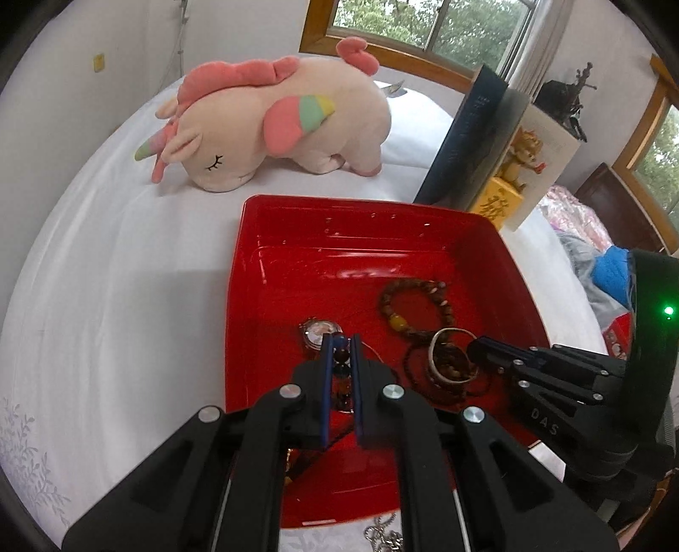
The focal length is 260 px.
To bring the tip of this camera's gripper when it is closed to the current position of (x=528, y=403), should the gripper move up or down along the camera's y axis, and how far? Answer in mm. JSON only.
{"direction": "down", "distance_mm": 29}

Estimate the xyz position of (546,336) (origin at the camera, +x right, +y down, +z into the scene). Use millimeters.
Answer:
(181, 50, 173)

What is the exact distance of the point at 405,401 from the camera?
7.2 centimetres

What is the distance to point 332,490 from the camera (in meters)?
0.143

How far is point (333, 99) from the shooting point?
23.4 centimetres

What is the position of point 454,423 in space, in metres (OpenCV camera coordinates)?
(0.036, 0.045, 0.068)

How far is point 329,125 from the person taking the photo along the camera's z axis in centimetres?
25.3

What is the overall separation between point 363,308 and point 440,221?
0.120 metres

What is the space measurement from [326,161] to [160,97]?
63.6 cm

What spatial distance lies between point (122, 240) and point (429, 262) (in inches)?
14.04

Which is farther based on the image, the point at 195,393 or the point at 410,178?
the point at 410,178

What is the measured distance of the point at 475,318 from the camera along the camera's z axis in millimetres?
253

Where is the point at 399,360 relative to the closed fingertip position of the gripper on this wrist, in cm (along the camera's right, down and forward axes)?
(5.2, 3.5, 8.3)

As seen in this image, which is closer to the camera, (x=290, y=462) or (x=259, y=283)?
(x=290, y=462)

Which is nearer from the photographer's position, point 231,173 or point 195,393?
point 195,393

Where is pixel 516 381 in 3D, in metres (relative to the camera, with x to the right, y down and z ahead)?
(0.103, 0.059, 0.119)

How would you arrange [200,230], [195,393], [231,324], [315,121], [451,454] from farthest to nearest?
[200,230] → [315,121] → [195,393] → [231,324] → [451,454]

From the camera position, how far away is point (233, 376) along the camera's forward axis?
0.435 ft

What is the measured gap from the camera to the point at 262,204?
0.202 meters

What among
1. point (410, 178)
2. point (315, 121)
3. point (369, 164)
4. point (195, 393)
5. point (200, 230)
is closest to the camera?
point (195, 393)

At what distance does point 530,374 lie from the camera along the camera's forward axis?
11.6 cm

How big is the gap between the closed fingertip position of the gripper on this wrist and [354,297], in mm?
113

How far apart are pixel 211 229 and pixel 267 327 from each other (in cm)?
12.9

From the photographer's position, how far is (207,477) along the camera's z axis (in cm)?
4.4

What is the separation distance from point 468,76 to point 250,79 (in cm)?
200.5

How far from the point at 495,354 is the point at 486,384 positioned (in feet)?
0.266

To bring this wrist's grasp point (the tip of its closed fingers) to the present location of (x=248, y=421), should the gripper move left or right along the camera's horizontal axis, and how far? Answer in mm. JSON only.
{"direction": "left", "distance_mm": 26}
